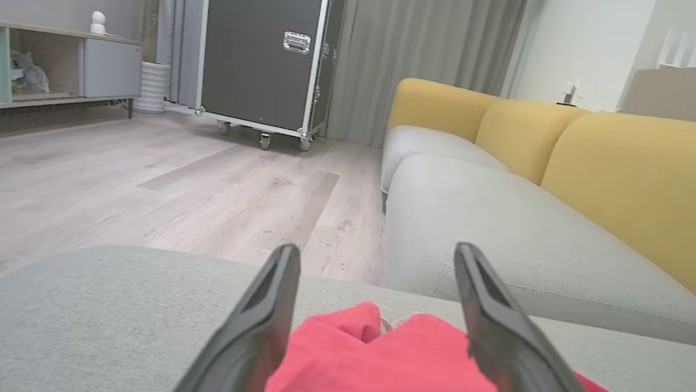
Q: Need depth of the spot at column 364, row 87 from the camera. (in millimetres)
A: Around 3613 millimetres.
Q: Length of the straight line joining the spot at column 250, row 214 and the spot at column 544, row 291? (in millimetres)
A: Around 1189 millimetres, point to point.
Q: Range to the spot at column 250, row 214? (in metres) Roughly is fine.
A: It's roughly 1.57 metres from the lens.
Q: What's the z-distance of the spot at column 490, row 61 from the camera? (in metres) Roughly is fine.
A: About 3.48 metres.
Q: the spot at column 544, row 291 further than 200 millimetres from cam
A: Yes
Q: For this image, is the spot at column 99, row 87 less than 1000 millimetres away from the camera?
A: No
